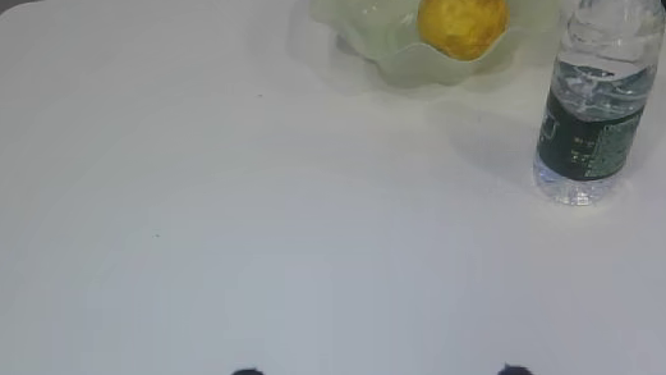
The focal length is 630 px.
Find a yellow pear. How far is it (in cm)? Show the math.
Pixel: (464, 12)
Endpoints: (418, 10), (508, 10)
Size in the image = 508 - 418 = 90 px
Actual size ~ 7.1 cm
Distance = focal length * actual size / size in the image = 630 * 7.1 / 90 = 49.7 cm
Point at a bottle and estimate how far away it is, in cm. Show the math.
Pixel: (604, 76)
Endpoints: (553, 69), (649, 90)
Size in the image = sqrt((649 - 553)**2 + (90 - 69)**2) = 98 px
Actual size ~ 5.5 cm
Distance = focal length * actual size / size in the image = 630 * 5.5 / 98 = 35.4 cm
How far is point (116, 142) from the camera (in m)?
0.495
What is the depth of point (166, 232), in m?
0.435
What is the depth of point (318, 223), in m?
0.434
